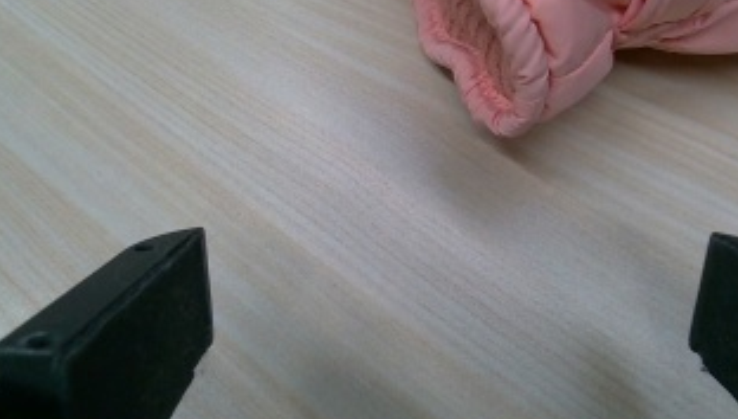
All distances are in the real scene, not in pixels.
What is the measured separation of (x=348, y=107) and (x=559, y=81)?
0.063 meters

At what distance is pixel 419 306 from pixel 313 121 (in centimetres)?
6.2

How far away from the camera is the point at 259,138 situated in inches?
5.81

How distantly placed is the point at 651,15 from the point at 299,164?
0.094 metres

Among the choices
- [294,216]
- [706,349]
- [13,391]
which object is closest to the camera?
[13,391]

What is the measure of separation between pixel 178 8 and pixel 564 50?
0.428 ft

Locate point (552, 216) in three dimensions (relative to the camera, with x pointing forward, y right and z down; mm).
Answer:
(129, 47, 2)

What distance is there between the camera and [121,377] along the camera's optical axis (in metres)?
0.067

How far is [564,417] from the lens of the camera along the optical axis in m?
0.107

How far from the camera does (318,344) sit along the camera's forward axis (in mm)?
120

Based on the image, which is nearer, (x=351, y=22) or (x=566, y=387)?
(x=566, y=387)

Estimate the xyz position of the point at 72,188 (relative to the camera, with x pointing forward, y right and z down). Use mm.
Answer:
(145, -81, -6)

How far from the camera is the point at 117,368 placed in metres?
0.066

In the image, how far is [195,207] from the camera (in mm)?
139

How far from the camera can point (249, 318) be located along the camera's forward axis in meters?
0.124

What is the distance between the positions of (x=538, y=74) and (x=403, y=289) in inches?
2.27

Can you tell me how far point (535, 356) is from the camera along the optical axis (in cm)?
11.4

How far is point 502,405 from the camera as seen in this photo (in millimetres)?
110

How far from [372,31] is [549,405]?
4.66 inches

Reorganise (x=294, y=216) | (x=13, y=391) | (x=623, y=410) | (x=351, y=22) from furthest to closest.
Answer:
(x=351, y=22), (x=294, y=216), (x=623, y=410), (x=13, y=391)

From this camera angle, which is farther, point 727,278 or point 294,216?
point 294,216

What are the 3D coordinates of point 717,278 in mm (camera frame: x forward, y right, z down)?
(79, 56, 11)

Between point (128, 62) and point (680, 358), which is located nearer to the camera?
point (680, 358)
